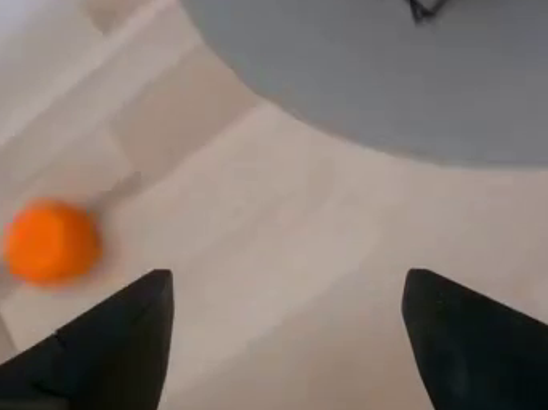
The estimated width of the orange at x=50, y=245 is 4.4 centimetres.
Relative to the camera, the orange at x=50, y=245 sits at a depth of 24.4 centimetres.
